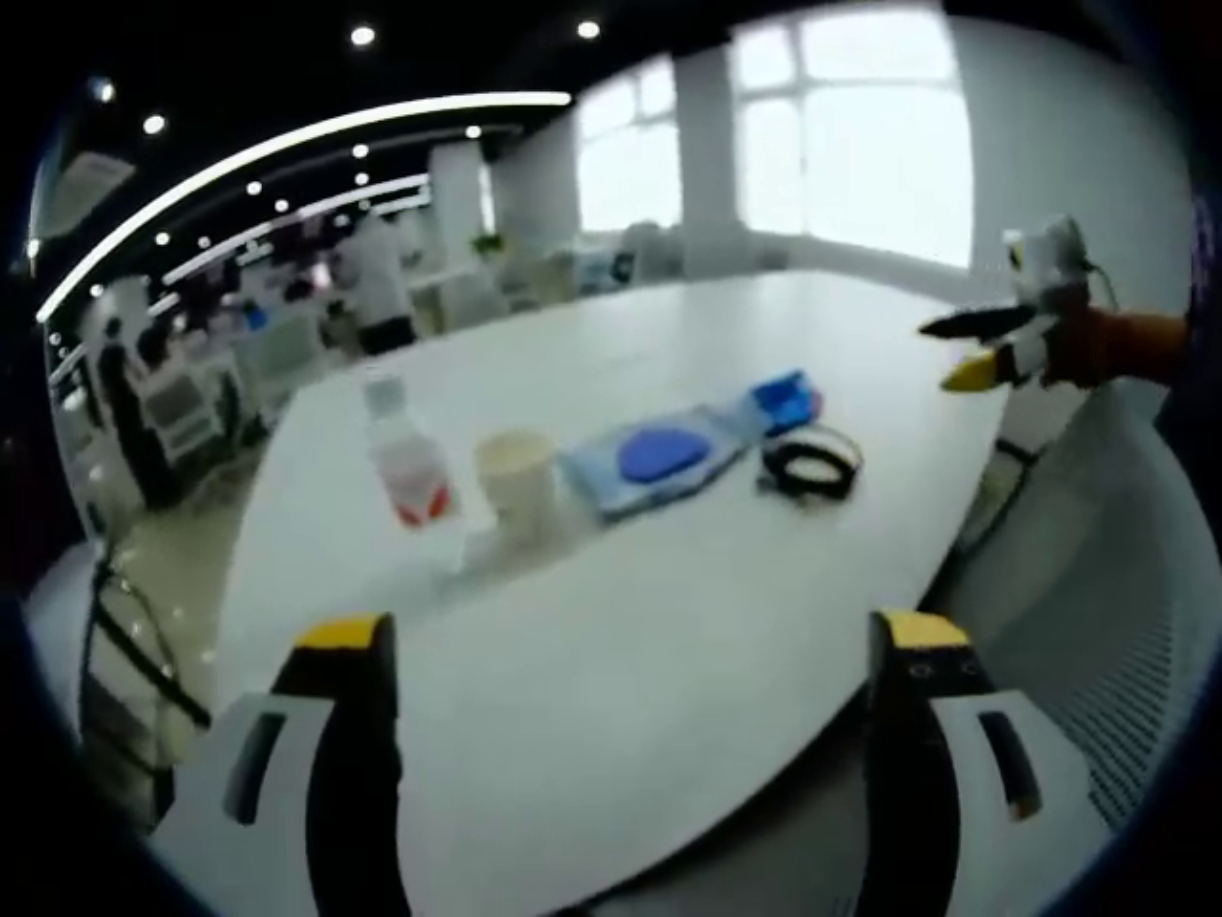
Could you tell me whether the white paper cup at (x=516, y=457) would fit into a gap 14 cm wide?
Yes
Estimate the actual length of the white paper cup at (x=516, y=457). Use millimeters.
I'd guess 103 mm.
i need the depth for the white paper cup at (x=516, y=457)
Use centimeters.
33.1 cm from the camera.
